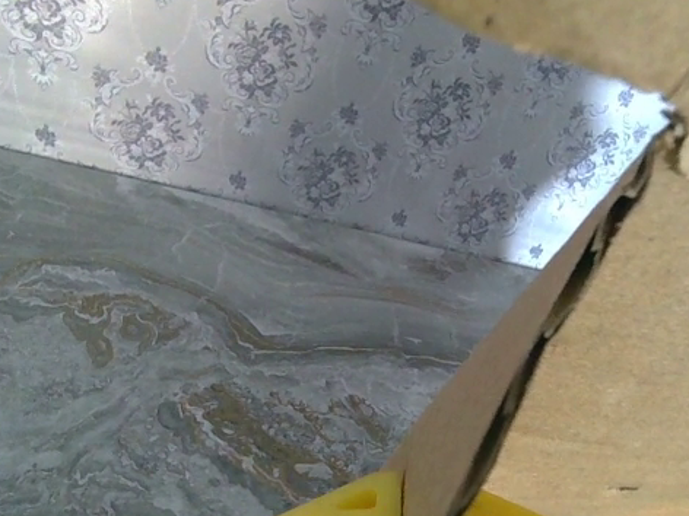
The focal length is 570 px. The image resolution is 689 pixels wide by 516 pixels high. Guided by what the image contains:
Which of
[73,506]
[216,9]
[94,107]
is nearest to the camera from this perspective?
[73,506]

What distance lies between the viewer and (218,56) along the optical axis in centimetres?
34.8

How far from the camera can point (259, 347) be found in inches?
11.63

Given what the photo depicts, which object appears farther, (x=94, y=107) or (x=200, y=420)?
(x=94, y=107)

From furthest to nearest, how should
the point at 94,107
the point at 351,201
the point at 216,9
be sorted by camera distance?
the point at 351,201 → the point at 94,107 → the point at 216,9

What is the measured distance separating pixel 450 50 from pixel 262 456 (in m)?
0.258

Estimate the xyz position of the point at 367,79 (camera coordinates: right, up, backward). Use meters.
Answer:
(0.014, 0.110, -0.360)

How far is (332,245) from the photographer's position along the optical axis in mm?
391

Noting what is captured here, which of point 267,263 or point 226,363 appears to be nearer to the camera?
point 226,363

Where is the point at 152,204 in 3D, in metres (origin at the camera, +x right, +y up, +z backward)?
(-0.118, 0.032, -0.369)

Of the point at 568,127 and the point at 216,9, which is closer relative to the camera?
the point at 216,9

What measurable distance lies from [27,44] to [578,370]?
1.181 feet

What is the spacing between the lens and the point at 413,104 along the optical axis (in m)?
0.370

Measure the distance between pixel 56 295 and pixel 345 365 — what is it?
14.5 centimetres

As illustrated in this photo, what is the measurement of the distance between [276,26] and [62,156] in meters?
0.159

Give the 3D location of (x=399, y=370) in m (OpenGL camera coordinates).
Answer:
(0.030, -0.062, -0.311)

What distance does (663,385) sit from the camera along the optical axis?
83 millimetres

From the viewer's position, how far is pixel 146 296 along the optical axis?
0.302m

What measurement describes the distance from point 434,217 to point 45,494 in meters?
0.298

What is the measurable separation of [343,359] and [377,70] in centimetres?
17.8

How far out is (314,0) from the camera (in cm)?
33.3

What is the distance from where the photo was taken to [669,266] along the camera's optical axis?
0.208 feet

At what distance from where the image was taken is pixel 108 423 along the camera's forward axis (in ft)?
0.778
